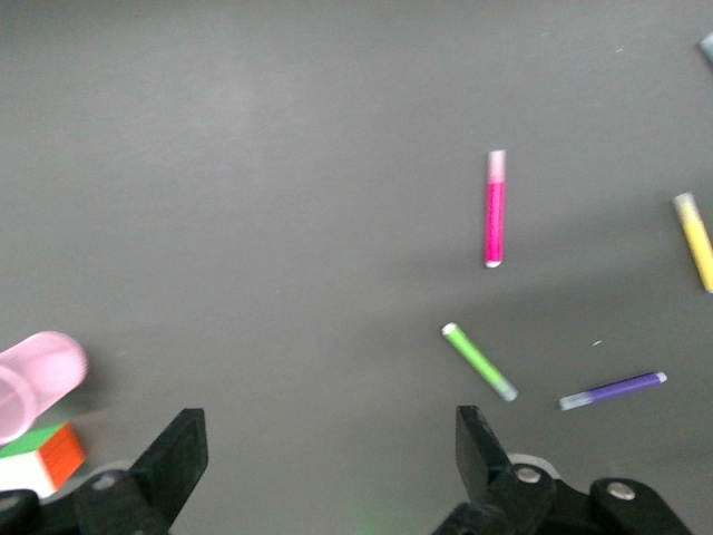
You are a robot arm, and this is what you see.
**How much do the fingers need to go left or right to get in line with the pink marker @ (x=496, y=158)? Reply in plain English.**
Looks like 6.4 in right.

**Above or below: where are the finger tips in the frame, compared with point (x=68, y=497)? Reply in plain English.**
The finger tips appear above point (x=68, y=497) in the frame.

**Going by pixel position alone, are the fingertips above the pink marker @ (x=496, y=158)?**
No.

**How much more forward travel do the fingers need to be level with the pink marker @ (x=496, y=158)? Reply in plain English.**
13.2 in in the pointing direction.

